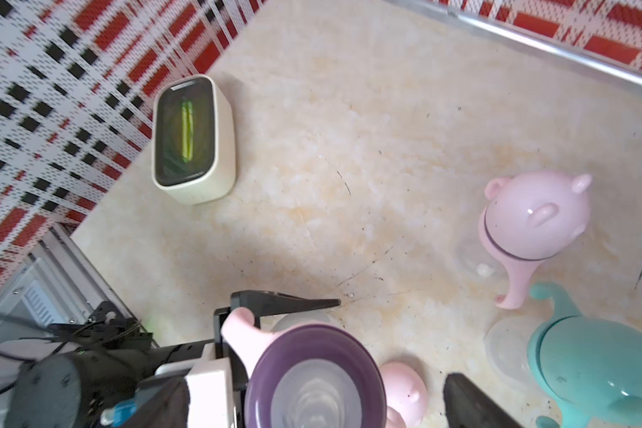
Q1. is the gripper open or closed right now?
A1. The gripper is open, with its two black fingers spread apart.

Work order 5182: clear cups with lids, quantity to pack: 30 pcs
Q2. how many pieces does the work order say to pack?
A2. The work order says to pack 30 pcs.

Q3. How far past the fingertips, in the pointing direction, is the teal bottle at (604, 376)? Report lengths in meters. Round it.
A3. 0.07

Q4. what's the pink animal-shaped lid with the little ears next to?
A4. It's next to the teal lidded container.

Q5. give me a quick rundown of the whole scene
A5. A wrist camera looks down at a beige marbled tabletop with a pink animal-shaped lid on a clear container, a similar teal one, and a purple-rimmed cup with a pink handle near the gripper. A small cream device with a dark screen showing a lit number sits toward the upper left. Red, black and white woven material shows past the table edges, and some metal framing is at the lower left.

